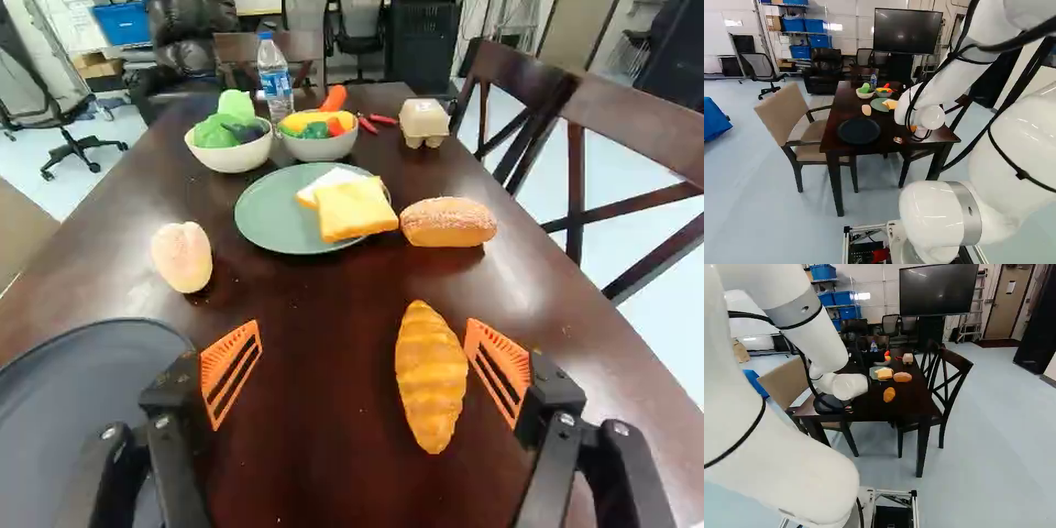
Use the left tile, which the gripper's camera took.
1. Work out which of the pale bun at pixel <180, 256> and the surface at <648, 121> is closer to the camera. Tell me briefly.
It looks like the pale bun at pixel <180, 256> is nearer.
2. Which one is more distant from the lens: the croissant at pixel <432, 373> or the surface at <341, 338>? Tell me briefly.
Farther: the surface at <341, 338>
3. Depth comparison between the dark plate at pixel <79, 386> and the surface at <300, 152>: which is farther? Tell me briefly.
The farther one is the surface at <300, 152>.
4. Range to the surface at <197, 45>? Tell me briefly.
I'd say 203.1 cm.
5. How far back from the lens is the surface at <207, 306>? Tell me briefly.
Somewhere near 32.0 cm.
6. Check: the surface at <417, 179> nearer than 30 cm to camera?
No.
